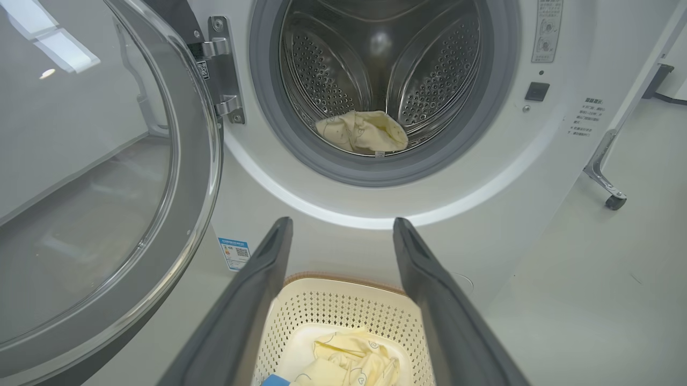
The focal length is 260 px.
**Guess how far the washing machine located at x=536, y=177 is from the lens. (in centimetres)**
I'd estimate 35.6 centimetres.

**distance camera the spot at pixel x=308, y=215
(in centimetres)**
46.6 centimetres, roughly.

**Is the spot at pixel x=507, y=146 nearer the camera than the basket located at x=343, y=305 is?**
yes

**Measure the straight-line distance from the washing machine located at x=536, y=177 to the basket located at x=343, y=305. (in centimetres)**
Around 38.7 centimetres, point to point.

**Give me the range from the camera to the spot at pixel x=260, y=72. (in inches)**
That's 13.7 inches.

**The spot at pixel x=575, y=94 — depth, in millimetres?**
About 293 millimetres.

